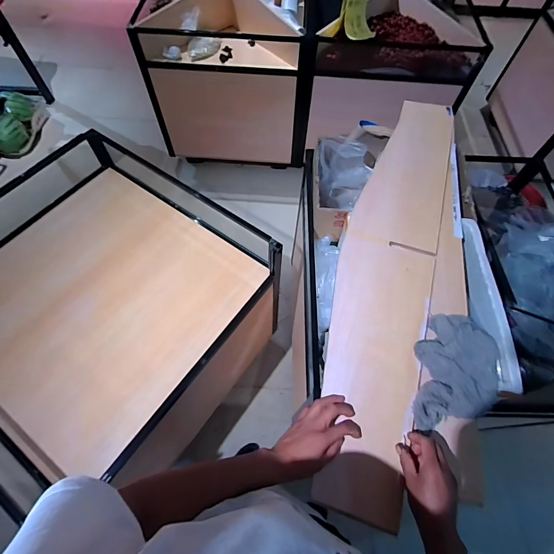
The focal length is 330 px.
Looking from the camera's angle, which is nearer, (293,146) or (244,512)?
(244,512)

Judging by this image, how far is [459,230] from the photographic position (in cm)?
81.2

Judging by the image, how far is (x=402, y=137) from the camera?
90.2 centimetres

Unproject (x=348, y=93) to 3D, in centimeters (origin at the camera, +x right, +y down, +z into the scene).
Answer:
(36.0, -91.9, 164.0)

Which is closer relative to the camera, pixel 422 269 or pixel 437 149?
pixel 422 269

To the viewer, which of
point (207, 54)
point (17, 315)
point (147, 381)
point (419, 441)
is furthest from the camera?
point (207, 54)

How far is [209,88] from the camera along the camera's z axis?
5.736 ft

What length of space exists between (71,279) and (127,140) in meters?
1.760

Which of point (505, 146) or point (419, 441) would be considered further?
point (505, 146)

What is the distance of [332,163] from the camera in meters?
1.070

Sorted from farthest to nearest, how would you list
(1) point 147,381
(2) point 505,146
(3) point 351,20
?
(2) point 505,146 > (3) point 351,20 > (1) point 147,381

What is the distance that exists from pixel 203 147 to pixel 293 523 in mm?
2018

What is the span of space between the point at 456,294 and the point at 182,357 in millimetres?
702

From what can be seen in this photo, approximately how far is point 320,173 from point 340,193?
0.126 metres

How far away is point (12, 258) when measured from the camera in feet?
3.651

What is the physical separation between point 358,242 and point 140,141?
227.0 centimetres

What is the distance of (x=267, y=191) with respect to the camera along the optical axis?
2.119 metres

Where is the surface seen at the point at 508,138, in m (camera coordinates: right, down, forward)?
(1.633, -0.977, 2.302)

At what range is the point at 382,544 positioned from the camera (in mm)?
493

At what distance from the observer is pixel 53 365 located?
0.894 meters

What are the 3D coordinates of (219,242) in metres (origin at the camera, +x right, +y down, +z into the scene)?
(-0.192, -0.115, 1.093)

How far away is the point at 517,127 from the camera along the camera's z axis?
88.61 inches

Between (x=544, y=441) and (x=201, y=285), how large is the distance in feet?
5.047
